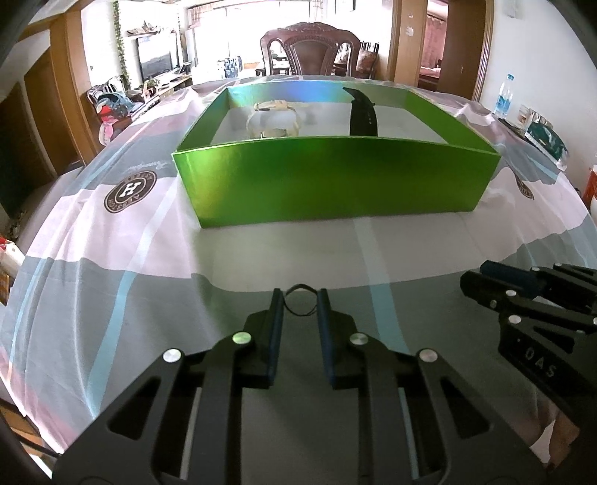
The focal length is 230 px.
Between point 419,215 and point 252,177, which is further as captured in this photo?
point 419,215

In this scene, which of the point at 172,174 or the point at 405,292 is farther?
the point at 172,174

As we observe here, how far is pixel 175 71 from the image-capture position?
338.8cm

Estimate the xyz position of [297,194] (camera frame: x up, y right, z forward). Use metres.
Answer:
(0.030, -0.001, 0.164)

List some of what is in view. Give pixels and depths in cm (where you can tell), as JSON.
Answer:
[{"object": "teal packet", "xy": [547, 139]}, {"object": "cream bracelet", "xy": [274, 119]}, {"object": "dark wooden chair", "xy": [311, 48], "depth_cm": 77.8}, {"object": "water bottle", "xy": [503, 95]}, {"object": "patterned tablecloth", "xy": [130, 231], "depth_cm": 18.2}, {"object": "black strap", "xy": [362, 115], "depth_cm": 20.5}]

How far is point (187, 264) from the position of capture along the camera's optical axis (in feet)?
0.52

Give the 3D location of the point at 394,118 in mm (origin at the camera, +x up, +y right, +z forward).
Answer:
(187, 152, 308)

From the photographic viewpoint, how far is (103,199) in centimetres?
21.7

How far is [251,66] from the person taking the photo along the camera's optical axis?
422.8cm

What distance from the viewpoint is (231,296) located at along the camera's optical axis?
0.14 metres

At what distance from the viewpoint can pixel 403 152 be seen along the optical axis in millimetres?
142

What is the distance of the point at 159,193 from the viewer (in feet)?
0.72

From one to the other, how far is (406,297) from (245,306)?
0.353ft

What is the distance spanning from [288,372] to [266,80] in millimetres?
749

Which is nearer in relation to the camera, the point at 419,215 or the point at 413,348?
the point at 413,348

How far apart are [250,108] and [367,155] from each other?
0.22 meters

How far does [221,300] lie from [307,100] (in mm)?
285

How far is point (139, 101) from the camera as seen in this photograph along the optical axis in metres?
2.21
